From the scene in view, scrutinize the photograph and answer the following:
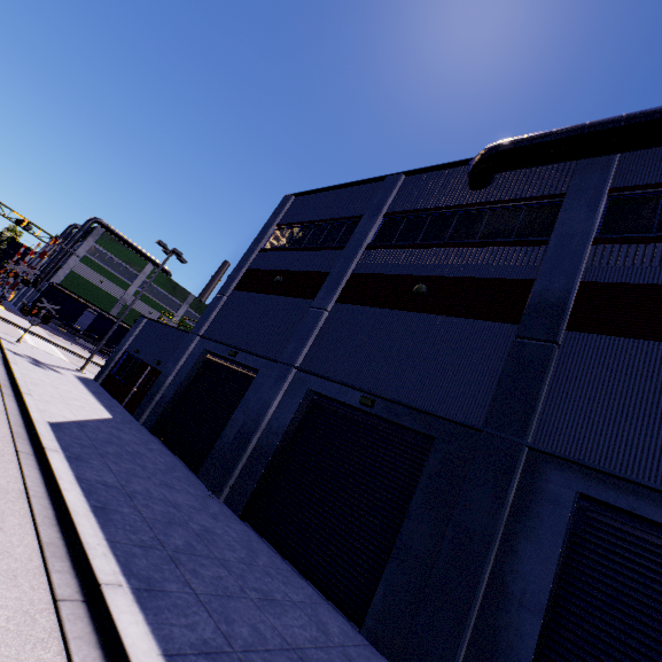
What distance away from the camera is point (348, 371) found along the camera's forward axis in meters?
12.1

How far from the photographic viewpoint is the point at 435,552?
788 cm

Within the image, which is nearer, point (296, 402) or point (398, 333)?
point (398, 333)

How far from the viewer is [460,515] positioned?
7774mm

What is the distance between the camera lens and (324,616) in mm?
7669

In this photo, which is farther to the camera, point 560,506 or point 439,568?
point 439,568

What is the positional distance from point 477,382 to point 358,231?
29.4ft

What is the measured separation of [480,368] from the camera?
9.47m

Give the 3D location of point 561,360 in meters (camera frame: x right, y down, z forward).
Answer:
(5.38, 0.68, 8.41)

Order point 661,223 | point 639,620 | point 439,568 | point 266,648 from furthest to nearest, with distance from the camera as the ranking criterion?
point 661,223, point 439,568, point 639,620, point 266,648

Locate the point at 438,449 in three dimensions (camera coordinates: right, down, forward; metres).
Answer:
(2.66, 2.88, 8.99)

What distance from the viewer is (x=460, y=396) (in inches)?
369

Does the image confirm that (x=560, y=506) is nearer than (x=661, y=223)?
Yes

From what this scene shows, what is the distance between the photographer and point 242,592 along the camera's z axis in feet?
22.5

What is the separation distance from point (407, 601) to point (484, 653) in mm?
1592

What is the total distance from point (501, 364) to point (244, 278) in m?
14.6

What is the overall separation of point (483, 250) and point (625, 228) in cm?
358

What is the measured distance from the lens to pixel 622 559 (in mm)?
6431

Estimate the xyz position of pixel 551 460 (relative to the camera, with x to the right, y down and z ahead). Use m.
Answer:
(4.56, 2.67, 7.52)

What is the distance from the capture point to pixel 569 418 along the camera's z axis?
304 inches

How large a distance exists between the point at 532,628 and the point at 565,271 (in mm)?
7734

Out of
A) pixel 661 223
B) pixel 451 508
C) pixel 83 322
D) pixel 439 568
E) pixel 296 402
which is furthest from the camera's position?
pixel 83 322

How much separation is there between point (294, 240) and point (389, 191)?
582cm
